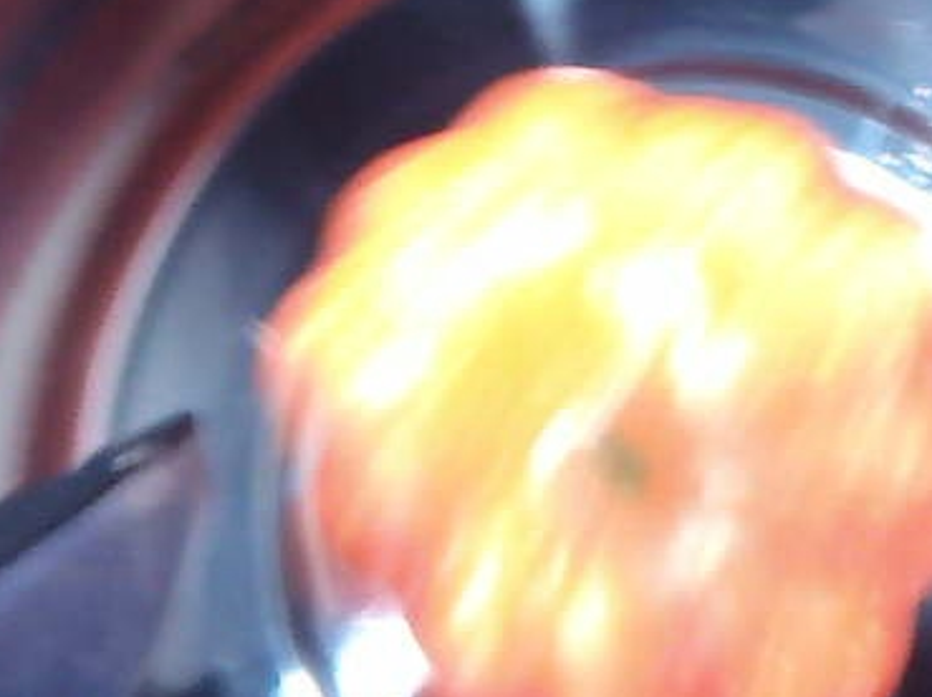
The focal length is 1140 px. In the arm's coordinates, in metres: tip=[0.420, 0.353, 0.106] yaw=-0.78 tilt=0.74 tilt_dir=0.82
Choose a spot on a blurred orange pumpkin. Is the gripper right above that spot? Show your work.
Blurred orange pumpkin: at (635, 430)
Going straight down, the gripper lands at: (602, 443)
Gap right in the picture ≈ 0.003 m
Gap up in the picture ≈ -0.003 m
Picture right, in the arm's axes = (cos(yaw), sin(yaw)) = (cos(-0.78), sin(-0.78)) = (0.711, -0.703)
Picture up, in the arm's axes = (-sin(yaw), cos(yaw)) = (0.703, 0.711)
Move = gap right × picture right + gap up × picture up = 0.003 × (0.711, -0.703) + (-0.003) × (0.703, 0.711) = (0.000, -0.004) m
Target = tip + move = (0.420, 0.353) + (0.000, -0.004) = (0.420, 0.349) m
Length of the move = √(0.000² + (-0.004)²) = 0.004 m
Lined up (within 0.02 m)? 0.004 < 0.02, so yes
